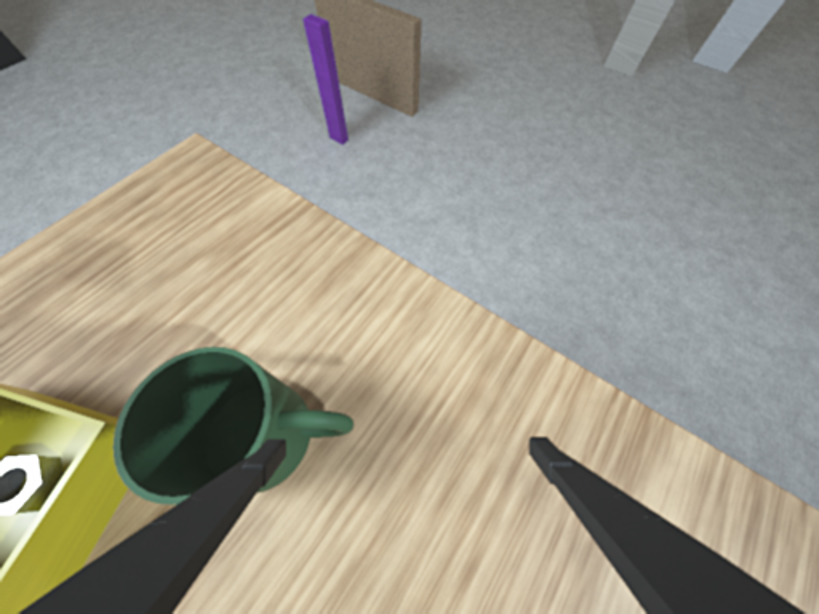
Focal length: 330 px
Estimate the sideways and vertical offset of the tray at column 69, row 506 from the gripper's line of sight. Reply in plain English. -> 18.9 cm left and 6.4 cm down in the end effector's frame.
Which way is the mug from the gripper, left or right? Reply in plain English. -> The mug? left.
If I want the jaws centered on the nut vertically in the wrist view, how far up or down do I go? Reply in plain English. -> Target offset 6.5 cm down.
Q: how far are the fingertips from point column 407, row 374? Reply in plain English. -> About 13.7 cm.
